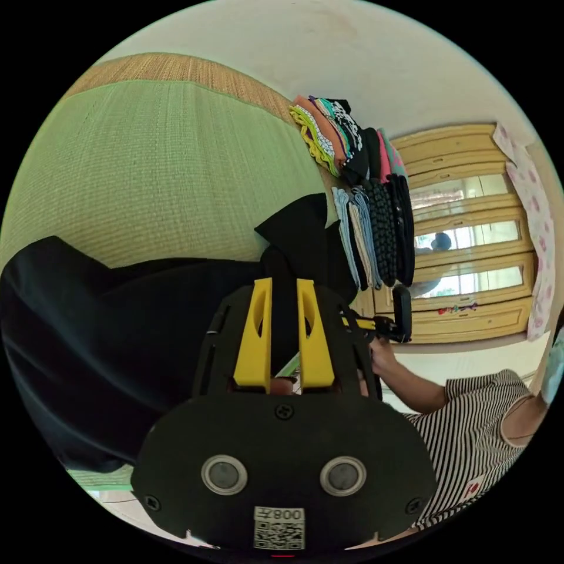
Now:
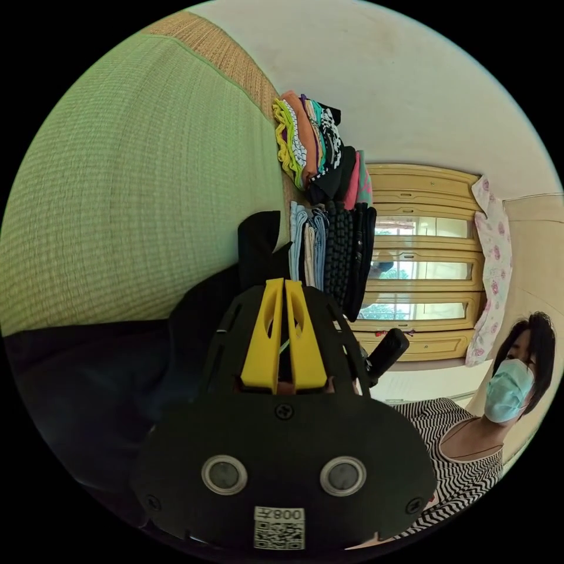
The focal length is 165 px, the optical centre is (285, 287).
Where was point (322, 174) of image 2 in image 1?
[350, 158]
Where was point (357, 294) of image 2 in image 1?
[407, 257]
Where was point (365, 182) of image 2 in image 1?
[394, 157]
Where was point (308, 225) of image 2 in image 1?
[351, 204]
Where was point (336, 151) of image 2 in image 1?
[356, 136]
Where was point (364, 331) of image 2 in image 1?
[428, 310]
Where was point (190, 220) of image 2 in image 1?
[261, 202]
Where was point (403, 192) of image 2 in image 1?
[435, 159]
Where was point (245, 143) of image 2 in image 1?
[282, 147]
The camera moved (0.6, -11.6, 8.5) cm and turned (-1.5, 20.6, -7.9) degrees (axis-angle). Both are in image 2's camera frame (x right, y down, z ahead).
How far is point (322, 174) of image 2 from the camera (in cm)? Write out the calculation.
In image 1: (350, 158)
Lens distortion: too large to triangulate
Depth by eye ≈ 54.0 cm
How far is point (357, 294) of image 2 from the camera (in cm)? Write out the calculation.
In image 1: (407, 257)
Lens distortion: too large to triangulate
Depth by eye ≈ 63.1 cm
